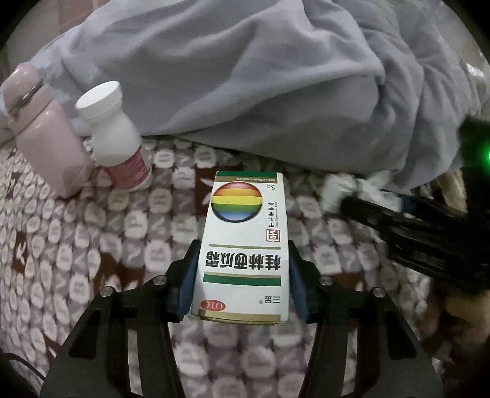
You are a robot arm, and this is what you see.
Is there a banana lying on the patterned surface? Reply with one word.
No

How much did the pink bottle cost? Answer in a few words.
Can't tell from the photo.

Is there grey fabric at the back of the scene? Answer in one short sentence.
Yes, grey fabric is bunched up at the back.

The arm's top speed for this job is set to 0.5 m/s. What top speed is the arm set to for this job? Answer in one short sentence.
The arm's top speed is set to 0.5 m/s.

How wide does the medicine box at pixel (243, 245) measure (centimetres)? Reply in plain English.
Somewhere near 4.9 cm.

